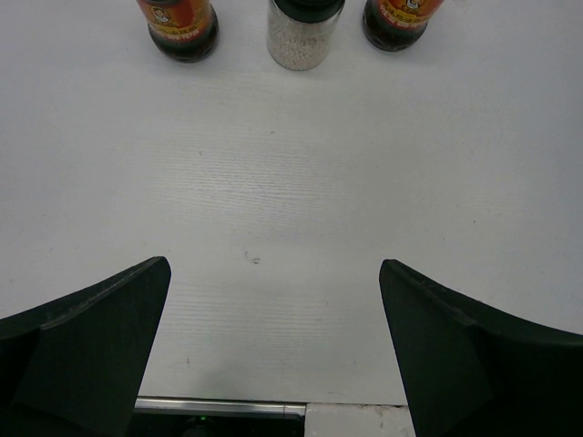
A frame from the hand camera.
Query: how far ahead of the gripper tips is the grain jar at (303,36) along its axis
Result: Around 230 millimeters forward.
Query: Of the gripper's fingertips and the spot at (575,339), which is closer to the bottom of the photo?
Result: The spot at (575,339) is nearer the bottom of the photo than the gripper's fingertips.
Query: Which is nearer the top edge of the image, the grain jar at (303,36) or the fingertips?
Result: The grain jar at (303,36) is closer to the top edge than the fingertips.
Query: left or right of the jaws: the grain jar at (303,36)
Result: Right, that's it.
